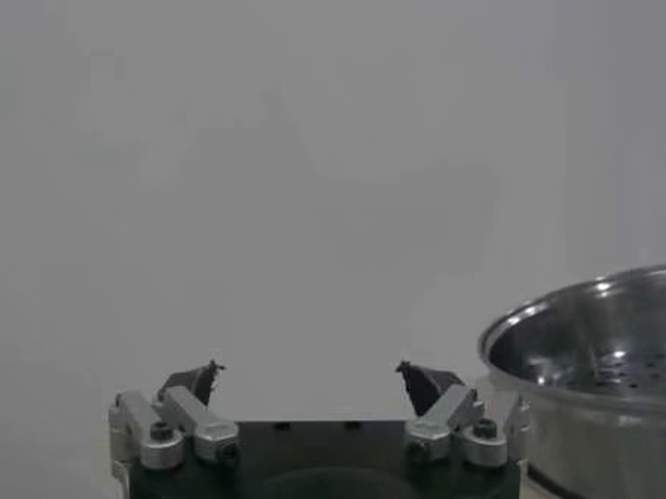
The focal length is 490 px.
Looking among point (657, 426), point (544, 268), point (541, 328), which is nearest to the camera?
point (657, 426)

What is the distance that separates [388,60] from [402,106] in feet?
0.194

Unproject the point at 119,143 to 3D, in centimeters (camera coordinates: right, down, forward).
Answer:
(-27.1, -13.5, 59.8)

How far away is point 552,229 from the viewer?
0.668 meters

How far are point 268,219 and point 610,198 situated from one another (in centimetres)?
44.4

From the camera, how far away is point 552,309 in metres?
0.466

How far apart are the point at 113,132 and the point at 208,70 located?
0.144 meters

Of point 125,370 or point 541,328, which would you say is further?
point 125,370

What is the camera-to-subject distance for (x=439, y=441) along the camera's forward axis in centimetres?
16.0

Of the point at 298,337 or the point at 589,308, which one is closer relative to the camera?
the point at 589,308

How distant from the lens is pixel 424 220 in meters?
0.650

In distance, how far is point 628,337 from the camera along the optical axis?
467 mm

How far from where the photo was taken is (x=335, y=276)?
64.4 cm

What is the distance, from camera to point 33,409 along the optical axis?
24.05 inches

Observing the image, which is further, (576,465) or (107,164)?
(107,164)

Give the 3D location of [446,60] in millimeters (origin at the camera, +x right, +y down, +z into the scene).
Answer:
(141, -237, 634)

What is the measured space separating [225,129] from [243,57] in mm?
92

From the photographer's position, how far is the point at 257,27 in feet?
1.989

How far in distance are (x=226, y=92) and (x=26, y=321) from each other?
39.7cm

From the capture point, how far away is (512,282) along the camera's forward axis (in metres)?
0.671

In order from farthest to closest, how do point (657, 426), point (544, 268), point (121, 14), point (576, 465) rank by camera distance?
point (544, 268) > point (121, 14) > point (576, 465) > point (657, 426)

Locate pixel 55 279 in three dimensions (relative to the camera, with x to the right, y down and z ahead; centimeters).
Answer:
(-36.2, 3.9, 60.2)

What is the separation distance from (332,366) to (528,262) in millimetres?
293
